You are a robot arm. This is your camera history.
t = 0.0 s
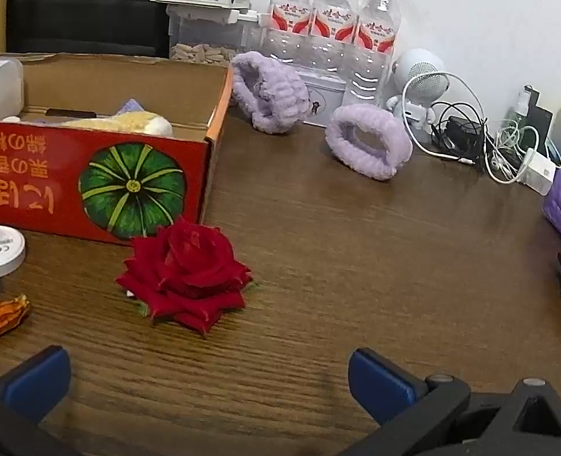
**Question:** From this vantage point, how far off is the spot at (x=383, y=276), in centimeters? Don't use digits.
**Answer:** Twenty-seven centimetres

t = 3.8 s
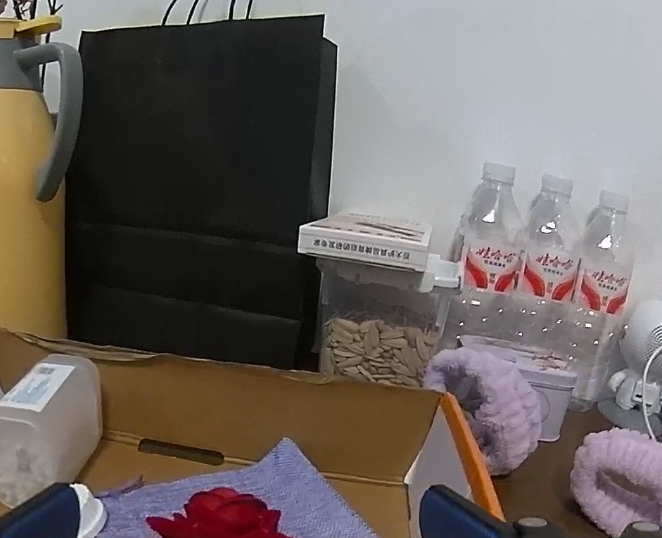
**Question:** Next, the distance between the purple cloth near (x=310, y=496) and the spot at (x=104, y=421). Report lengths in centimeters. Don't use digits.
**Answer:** Fifteen centimetres

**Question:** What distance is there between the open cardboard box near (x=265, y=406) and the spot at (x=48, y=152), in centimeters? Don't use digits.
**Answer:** Twenty-six centimetres

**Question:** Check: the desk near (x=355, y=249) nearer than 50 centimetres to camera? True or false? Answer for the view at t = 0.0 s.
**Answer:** True

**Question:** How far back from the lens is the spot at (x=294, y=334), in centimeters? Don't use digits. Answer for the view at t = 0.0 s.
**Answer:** Twenty-one centimetres

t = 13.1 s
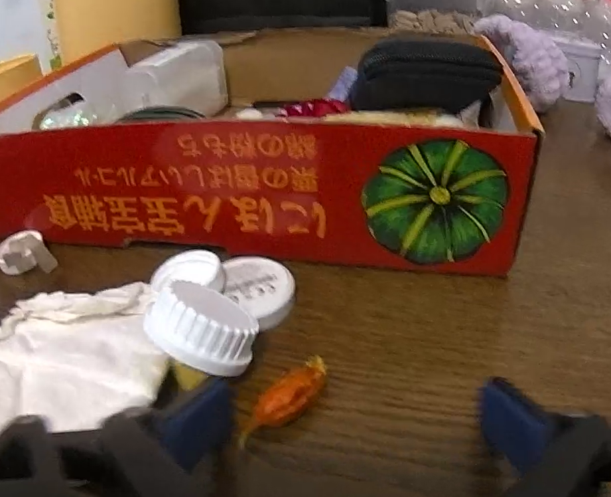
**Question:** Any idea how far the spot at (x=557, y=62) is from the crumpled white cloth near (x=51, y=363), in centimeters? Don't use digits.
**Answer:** Forty-three centimetres

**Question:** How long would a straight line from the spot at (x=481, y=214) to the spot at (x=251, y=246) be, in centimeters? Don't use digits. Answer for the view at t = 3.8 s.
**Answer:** Twenty-two centimetres

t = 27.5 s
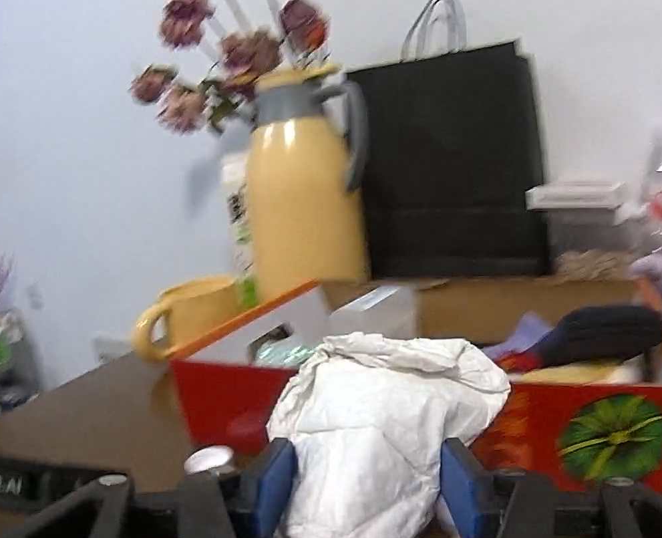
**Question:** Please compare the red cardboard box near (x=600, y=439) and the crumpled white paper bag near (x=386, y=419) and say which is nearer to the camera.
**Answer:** The crumpled white paper bag

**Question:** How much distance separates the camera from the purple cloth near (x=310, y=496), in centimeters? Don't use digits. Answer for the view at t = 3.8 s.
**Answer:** Twenty-eight centimetres

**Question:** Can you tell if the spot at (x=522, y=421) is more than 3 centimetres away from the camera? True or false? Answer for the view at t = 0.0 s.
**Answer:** True

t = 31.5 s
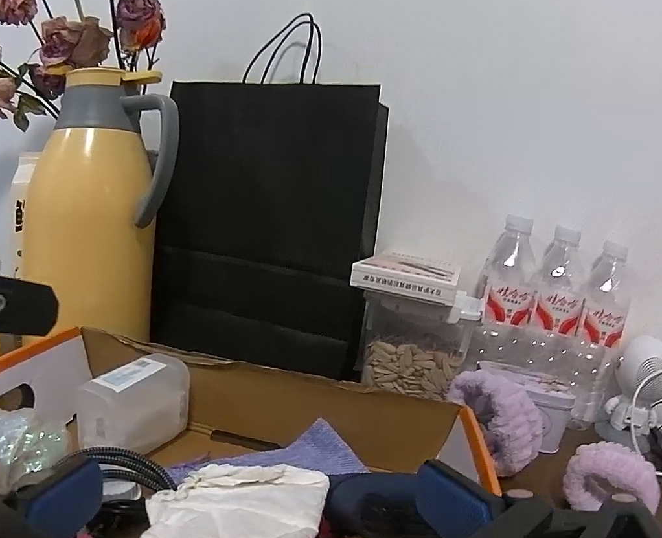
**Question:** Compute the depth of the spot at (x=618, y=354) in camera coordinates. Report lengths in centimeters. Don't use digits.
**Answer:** Fifty centimetres

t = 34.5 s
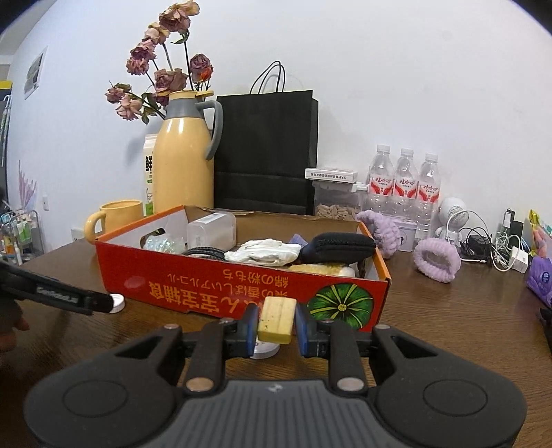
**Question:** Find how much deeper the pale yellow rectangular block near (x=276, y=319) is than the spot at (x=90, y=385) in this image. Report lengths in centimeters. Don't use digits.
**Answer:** Eight centimetres

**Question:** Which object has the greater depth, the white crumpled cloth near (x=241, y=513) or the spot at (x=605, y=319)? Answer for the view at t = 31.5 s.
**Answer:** The spot at (x=605, y=319)

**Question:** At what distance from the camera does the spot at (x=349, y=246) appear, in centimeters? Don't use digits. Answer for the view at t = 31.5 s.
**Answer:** Forty-eight centimetres

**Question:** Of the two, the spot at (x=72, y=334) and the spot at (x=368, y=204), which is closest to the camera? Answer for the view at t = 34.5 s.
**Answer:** The spot at (x=72, y=334)

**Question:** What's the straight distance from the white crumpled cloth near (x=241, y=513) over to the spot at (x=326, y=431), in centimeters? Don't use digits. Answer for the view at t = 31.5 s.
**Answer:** Seventeen centimetres

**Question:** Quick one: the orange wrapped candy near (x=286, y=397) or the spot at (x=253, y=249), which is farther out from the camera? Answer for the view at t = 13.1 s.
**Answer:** The spot at (x=253, y=249)

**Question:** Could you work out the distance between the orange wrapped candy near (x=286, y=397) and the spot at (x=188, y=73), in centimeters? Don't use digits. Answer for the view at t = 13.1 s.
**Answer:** Twenty-nine centimetres

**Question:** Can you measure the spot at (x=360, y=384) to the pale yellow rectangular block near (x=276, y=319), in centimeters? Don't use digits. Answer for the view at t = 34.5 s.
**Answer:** Seven centimetres

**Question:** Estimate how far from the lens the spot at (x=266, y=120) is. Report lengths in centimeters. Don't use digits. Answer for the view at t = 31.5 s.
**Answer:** Fifty centimetres

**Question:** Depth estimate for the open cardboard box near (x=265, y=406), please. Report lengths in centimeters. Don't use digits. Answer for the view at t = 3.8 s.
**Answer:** Thirty-one centimetres

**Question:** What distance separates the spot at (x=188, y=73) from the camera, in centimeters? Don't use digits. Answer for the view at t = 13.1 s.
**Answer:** Thirty-six centimetres

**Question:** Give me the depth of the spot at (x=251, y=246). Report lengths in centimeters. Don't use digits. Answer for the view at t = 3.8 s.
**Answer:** Forty-four centimetres

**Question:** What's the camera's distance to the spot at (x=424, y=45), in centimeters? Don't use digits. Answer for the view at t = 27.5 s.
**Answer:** Sixty-eight centimetres

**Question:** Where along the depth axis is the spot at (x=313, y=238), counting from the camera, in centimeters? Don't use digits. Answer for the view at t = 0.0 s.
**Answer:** Twenty-nine centimetres

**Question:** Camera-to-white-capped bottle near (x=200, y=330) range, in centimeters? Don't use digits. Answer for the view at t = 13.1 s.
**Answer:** Sixteen centimetres

